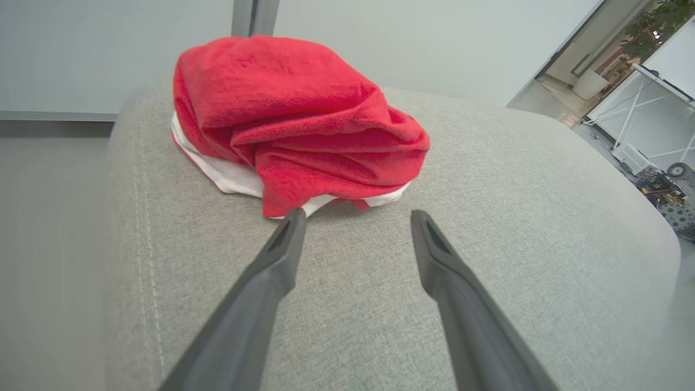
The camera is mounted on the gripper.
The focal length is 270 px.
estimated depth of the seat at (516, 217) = 298mm
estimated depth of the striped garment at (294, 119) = 152mm
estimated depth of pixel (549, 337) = 210mm
